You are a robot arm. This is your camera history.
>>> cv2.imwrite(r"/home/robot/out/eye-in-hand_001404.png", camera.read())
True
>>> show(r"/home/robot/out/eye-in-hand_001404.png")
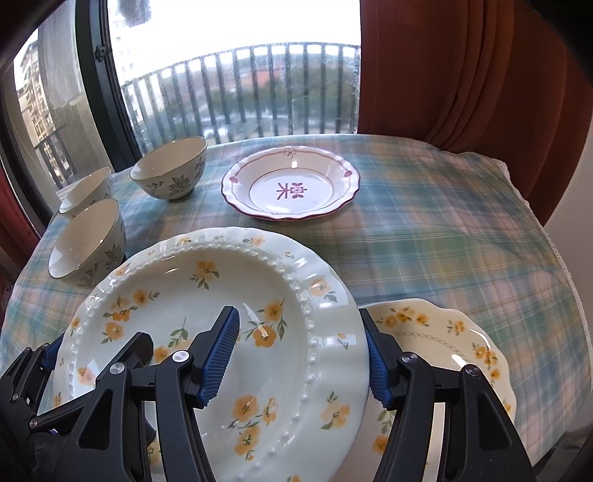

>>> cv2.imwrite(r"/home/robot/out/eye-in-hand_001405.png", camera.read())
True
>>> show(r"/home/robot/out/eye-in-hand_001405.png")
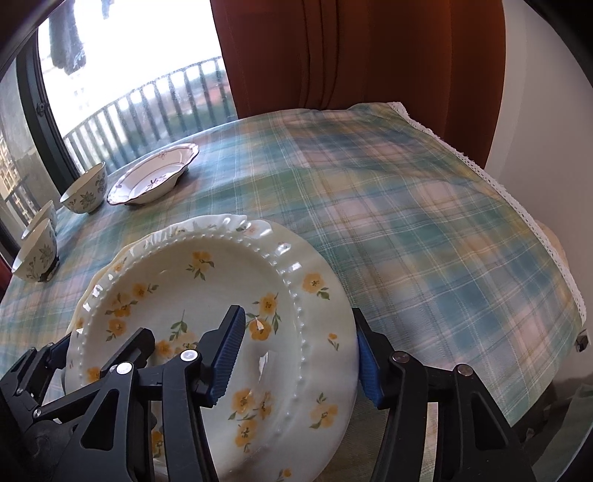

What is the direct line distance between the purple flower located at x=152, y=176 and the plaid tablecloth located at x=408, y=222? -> 40.7 centimetres
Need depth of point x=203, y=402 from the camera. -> 6.1 centimetres
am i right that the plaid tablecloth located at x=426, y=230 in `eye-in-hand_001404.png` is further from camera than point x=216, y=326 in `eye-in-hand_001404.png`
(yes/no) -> yes
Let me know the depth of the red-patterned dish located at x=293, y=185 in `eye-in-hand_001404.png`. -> 30.6 centimetres
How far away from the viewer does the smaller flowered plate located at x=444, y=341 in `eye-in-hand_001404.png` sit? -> 14.7 centimetres
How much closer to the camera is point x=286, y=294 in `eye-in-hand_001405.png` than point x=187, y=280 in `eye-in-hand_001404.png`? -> 3.4 centimetres
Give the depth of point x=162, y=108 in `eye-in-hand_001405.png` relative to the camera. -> 144.7 centimetres
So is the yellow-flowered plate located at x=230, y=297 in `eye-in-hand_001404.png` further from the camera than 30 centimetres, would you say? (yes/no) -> no
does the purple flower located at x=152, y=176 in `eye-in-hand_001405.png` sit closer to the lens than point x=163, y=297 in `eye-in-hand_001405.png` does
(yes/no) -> no
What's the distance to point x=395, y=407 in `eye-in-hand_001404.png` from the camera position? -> 6.1 centimetres
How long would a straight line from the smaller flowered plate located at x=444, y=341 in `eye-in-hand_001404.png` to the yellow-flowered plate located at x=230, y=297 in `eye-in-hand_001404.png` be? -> 17.1 centimetres
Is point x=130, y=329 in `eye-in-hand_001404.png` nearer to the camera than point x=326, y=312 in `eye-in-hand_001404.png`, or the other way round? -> point x=326, y=312 in `eye-in-hand_001404.png`
